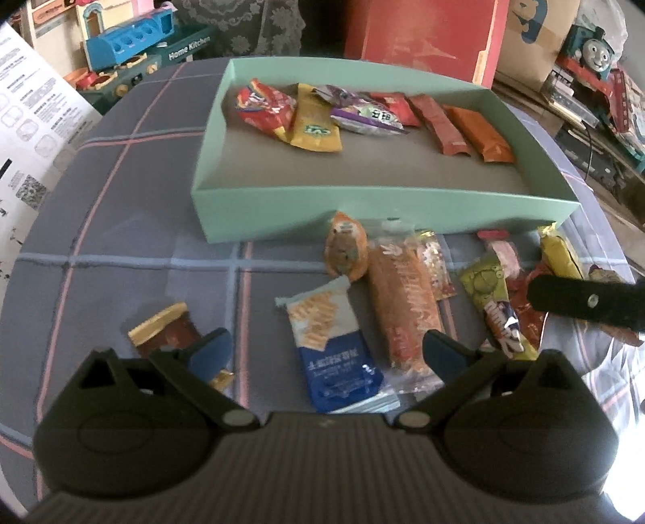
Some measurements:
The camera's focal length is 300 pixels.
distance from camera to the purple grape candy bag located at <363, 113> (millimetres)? 283 millimetres
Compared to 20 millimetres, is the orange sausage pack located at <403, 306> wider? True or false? True
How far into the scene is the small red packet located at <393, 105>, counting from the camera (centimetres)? 33.4 centimetres
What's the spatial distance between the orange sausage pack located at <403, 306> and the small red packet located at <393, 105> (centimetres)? 26.9 centimetres
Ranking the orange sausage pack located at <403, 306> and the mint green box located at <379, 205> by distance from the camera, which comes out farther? The mint green box
